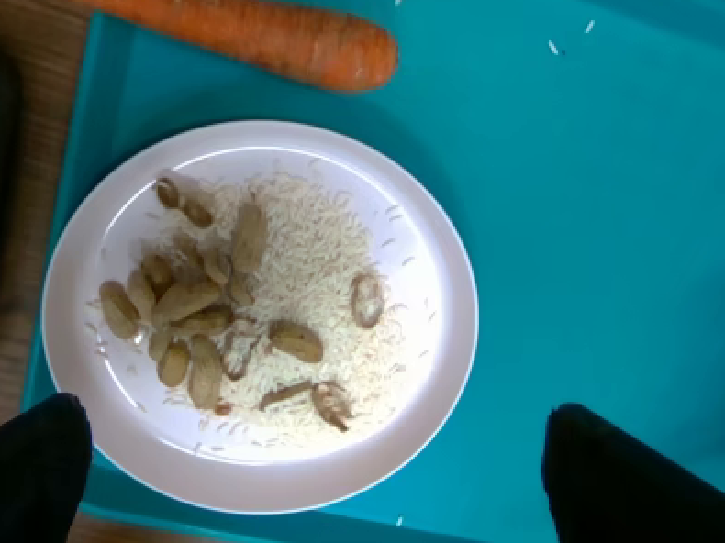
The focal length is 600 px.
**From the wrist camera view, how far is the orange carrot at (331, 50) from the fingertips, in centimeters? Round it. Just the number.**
15

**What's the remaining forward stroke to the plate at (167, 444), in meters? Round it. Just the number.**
0.14

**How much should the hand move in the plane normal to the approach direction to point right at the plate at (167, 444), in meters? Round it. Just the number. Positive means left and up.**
(+0.07, -0.15)

